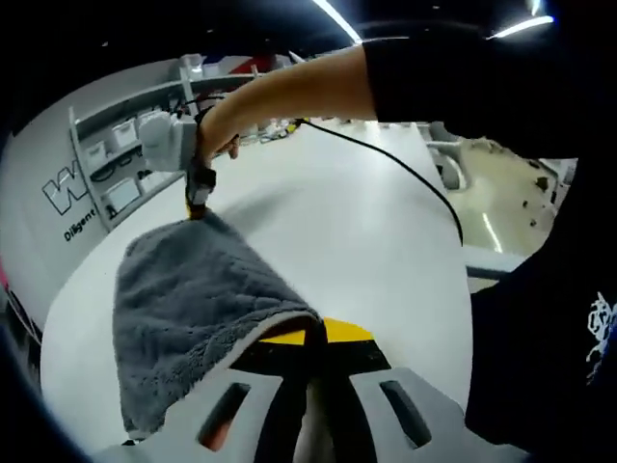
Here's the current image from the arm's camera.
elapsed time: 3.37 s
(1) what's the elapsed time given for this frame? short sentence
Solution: The elapsed time is 3.37 s.
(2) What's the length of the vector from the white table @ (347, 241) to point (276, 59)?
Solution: 524.0cm
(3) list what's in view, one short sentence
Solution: A grey cloth, a white table, a gripper with yellow tips, a second handheld device, a person's arm, a black cable and shelves.
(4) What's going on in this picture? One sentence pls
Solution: A gripper with yellow tips holds one edge of a grey fluffy cloth over a white table while a person's hand works a second device at another corner of it.
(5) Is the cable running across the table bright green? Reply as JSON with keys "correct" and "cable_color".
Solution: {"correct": false, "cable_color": "black"}
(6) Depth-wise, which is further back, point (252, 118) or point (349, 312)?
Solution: point (252, 118)
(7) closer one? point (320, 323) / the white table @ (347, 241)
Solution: point (320, 323)
